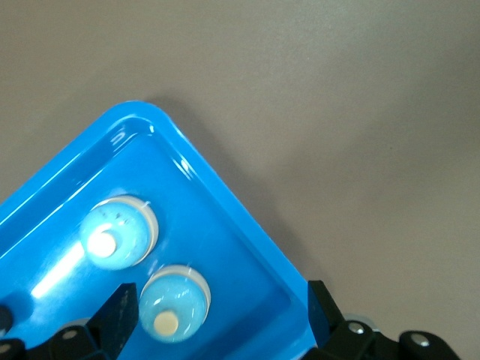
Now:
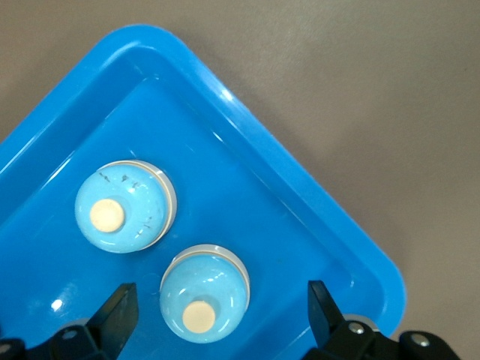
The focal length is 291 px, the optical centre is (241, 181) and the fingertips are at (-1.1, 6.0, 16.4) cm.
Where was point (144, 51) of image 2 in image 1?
[138, 120]
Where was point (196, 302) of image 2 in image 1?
[165, 312]
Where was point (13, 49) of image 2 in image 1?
[37, 102]
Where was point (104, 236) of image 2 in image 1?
[100, 259]
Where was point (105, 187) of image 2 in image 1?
[103, 222]
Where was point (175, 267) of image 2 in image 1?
[153, 282]
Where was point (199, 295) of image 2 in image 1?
[168, 307]
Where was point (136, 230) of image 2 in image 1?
[124, 255]
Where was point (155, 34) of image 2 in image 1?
[147, 108]
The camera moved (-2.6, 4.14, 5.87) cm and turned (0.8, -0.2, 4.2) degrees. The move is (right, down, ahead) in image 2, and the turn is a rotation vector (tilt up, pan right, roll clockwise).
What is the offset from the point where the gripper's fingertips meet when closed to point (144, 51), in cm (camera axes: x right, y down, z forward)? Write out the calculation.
Match in image 1: (138, 120)
Lens distortion: small
Corrected for the turn = (138, 120) rotated by (-0.8, 0.2, -4.2) degrees = (135, 132)
Parallax in y = 132 - 51 = 81 px
Pixels from centre = 132 - 181 = -49 px
Depth = (focal length * move down - pixels from centre * move ahead) / parallax = (291 * 4.14 - (-49) * 5.87) / 81 = (1204.74 - (-287.63)) / 81 = 1492.37 / 81 = 18.4 cm
Right of the camera = (x - centre x) * depth / focal length = (144 - 241) * 18.4 / 291 = -6.1 cm
Down from the camera = (y - centre y) * depth / focal length = (51 - 181) * 18.4 / 291 = -8.2 cm
From the fingertips = (right, down, depth) - fingertips = (-6.1, -8.2, 18.4) - (-1.1, 6.0, 16.4) = (-5.0, -14.2, 2.0) cm
If I closed now, would that point be between the fingertips? no
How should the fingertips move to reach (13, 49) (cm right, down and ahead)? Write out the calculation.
Match in image 1: (37, 102)
Lens distortion: small
Corrected for the turn = (37, 102) rotated by (-0.8, 0.2, -4.2) degrees = (34, 122)
Parallax in y = 122 - 49 = 73 px
Pixels from centre = 122 - 181 = -59 px
Depth = (focal length * move down - pixels from centre * move ahead) / parallax = (291 * 4.14 - (-59) * 5.87) / 73 = (1204.74 - (-346.33)) / 73 = 1551.07 / 73 = 21.2 cm
Right of the camera ~ -16.8 cm
Down from the camera ~ -9.7 cm
From the fingertips = (right, down, depth) - fingertips = (-16.8, -9.7, 21.2) - (-1.1, 6.0, 16.4) = (-15.7, -15.7, 4.8) cm
If I closed now, would that point be between the fingertips? no
